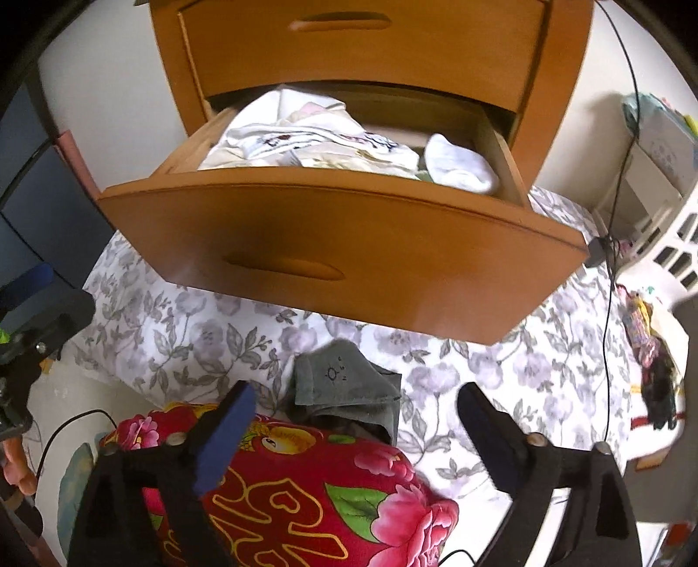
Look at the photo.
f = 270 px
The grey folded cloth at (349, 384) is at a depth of 0.306 m.
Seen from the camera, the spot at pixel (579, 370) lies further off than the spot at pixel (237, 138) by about 0.143 m.
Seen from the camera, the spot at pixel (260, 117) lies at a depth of 0.244 m.
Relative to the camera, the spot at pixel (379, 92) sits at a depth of 0.291 m.
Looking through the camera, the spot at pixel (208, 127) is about 0.247 m away.
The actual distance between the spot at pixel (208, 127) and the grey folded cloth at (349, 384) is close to 0.373 m.
